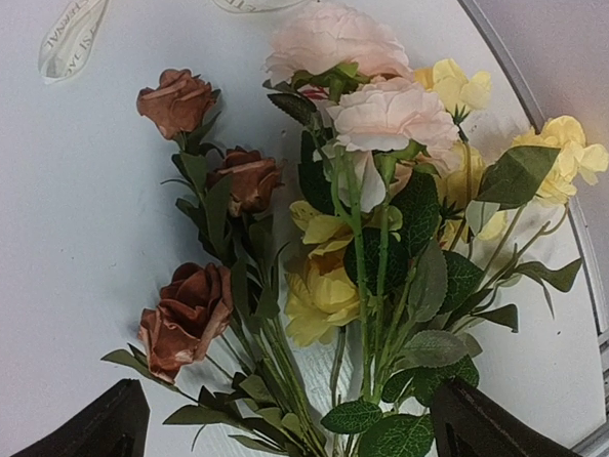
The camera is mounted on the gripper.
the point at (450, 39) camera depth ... 22.7 centimetres
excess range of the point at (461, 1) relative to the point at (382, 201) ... 6.0 centimetres
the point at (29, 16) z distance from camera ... 25.1 centimetres
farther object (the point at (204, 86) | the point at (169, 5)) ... the point at (169, 5)
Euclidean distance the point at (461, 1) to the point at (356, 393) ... 31.0 centimetres
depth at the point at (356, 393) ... 21.7 centimetres
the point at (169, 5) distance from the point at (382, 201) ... 24.0 centimetres
